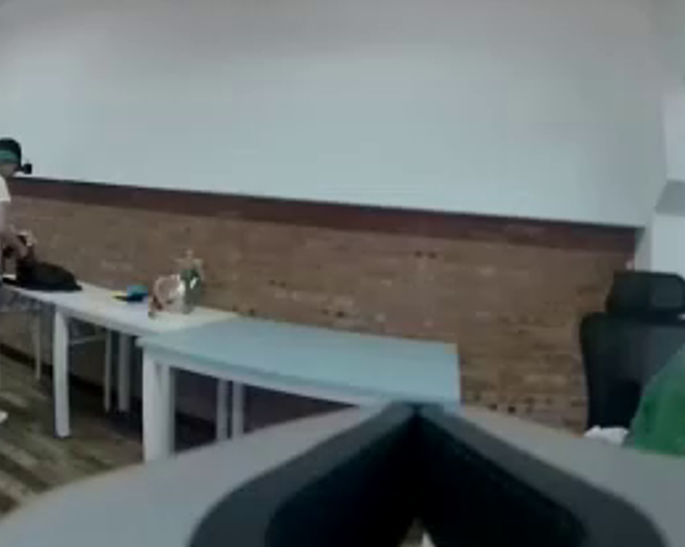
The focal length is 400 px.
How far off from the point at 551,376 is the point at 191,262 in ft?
6.62

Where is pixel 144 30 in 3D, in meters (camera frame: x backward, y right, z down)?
(-2.292, -1.370, -1.558)

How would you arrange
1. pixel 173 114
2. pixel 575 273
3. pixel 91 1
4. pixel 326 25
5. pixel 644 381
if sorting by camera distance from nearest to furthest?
pixel 644 381, pixel 575 273, pixel 326 25, pixel 173 114, pixel 91 1

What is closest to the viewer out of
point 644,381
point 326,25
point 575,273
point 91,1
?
point 644,381

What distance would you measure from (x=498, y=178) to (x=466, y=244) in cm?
37.4

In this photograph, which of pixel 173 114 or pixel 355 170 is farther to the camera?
pixel 173 114

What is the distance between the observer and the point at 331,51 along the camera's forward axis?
1.97 metres

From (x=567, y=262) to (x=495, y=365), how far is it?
25.21 inches

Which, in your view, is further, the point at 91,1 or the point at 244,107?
the point at 91,1

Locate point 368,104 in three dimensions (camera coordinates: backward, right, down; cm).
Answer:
(-192.1, 12.1, -85.7)

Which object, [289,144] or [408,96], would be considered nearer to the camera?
[408,96]

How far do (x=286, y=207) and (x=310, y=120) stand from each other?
0.49 m

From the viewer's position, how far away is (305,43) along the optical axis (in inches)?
78.86

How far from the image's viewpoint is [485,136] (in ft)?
5.84

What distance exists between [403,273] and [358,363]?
643 millimetres

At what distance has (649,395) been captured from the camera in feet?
3.09

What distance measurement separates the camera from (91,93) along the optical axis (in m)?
2.40

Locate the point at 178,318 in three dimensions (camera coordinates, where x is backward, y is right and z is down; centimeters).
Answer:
(-195.2, -80.0, 22.8)

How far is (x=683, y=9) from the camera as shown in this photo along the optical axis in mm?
1229

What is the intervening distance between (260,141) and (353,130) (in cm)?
51.0

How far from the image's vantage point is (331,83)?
196.9 centimetres

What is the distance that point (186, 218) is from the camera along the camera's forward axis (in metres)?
2.35

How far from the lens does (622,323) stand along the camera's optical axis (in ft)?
4.09
